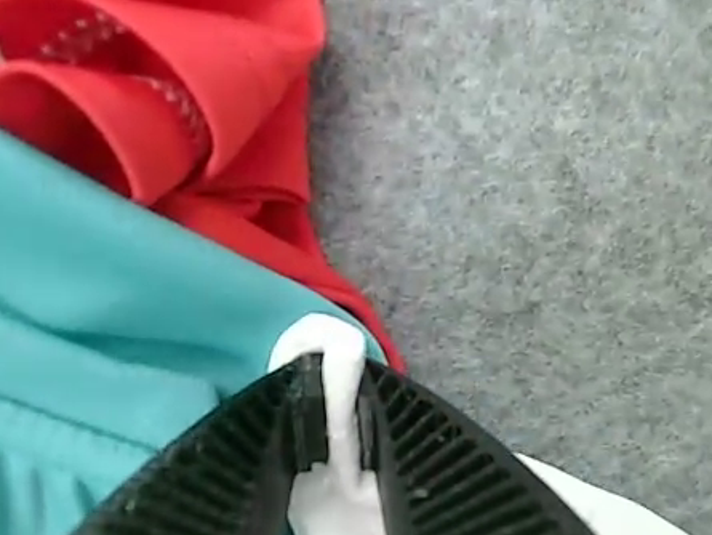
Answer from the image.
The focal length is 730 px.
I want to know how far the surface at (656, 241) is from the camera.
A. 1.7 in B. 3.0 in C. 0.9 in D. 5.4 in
D.
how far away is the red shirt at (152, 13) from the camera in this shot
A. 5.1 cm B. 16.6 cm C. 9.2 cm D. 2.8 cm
C.
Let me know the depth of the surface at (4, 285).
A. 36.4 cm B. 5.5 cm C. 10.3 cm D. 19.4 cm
C.
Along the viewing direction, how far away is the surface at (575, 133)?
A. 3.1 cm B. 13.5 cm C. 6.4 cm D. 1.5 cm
B.
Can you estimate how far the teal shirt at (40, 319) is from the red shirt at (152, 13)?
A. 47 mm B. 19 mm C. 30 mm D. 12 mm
A.
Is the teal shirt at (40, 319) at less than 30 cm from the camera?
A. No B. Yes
B.
